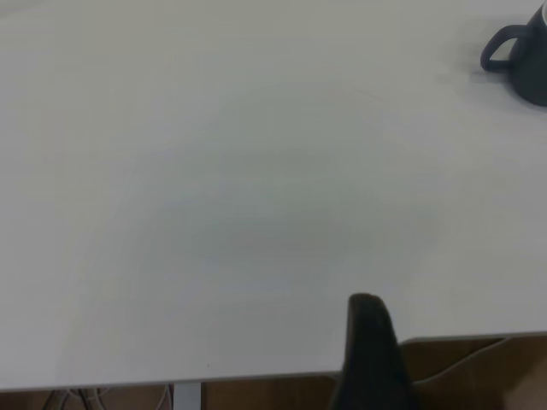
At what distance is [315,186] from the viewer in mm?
530

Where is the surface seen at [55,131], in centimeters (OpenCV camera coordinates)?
(-23.7, -8.5, 56.1)

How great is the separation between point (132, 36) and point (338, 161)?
11.27 inches

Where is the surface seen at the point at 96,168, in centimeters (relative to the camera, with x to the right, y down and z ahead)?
(-18.8, -4.4, 54.2)

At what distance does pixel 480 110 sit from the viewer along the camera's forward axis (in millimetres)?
566

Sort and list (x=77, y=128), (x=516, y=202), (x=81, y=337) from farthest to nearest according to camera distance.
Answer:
(x=77, y=128)
(x=516, y=202)
(x=81, y=337)

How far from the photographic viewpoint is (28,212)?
1.711 feet

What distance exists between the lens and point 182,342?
0.467 m

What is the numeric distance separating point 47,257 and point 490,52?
488mm

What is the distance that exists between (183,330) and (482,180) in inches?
12.89

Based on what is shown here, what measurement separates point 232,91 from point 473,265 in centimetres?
31.0

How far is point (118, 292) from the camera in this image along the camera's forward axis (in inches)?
19.13

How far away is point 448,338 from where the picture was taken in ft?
1.537

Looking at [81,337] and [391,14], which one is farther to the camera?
[391,14]

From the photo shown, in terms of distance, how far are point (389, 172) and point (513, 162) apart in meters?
0.126

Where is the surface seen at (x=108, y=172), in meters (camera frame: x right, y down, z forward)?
(-0.175, -0.039, 0.539)

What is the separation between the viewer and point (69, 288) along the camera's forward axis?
1.602 ft

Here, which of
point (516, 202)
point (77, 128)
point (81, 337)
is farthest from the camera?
point (77, 128)

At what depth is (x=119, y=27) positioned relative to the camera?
2.033 ft

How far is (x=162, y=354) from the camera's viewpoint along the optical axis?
462 mm

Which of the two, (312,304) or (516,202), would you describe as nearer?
(312,304)

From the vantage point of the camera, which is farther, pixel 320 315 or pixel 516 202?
pixel 516 202

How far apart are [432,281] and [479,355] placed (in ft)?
3.259
